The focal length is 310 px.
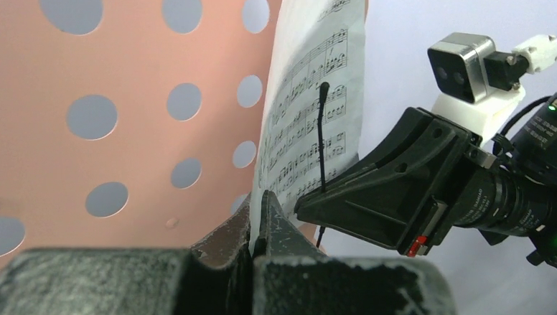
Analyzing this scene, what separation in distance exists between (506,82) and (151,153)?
8.80 inches

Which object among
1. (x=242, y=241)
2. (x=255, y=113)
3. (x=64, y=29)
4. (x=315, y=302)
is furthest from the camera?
(x=255, y=113)

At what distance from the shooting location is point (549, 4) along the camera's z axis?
440 mm

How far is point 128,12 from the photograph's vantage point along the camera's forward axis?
0.400 ft

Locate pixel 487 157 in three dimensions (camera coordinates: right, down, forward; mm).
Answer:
(135, 0, 198)

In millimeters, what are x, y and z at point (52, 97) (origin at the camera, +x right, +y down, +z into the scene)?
(-85, -22, 115)

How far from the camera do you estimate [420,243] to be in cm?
22.7

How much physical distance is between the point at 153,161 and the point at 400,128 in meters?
0.179

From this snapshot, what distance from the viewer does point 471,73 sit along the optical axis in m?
0.207

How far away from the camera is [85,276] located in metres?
0.032

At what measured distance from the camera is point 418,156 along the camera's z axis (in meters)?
0.212

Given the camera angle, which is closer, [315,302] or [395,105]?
[315,302]

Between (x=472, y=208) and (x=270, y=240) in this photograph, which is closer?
(x=270, y=240)

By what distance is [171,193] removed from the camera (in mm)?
178

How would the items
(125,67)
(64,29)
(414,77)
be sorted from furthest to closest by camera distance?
(414,77) → (125,67) → (64,29)

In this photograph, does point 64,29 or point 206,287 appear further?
point 64,29

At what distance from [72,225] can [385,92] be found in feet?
1.757

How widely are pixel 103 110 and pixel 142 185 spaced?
0.046 m

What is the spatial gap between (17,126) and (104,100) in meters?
0.031

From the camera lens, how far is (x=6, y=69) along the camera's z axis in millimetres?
102

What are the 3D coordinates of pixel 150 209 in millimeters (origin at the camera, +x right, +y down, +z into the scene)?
(-71, 29, 170)

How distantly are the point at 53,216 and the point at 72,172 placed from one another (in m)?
0.022

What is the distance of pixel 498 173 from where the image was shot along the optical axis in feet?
0.777
